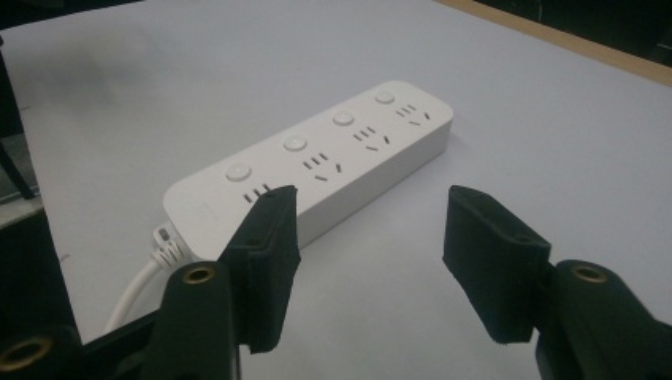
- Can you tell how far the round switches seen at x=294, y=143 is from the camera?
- Roughly 22.6 cm.
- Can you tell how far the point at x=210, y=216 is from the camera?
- Roughly 18.6 cm.
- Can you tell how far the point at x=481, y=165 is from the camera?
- Roughly 26.4 cm.
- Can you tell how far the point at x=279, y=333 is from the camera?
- Roughly 7.8 cm.
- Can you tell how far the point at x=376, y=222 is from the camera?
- Roughly 22.5 cm.
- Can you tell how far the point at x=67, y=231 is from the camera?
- Roughly 21.7 cm.
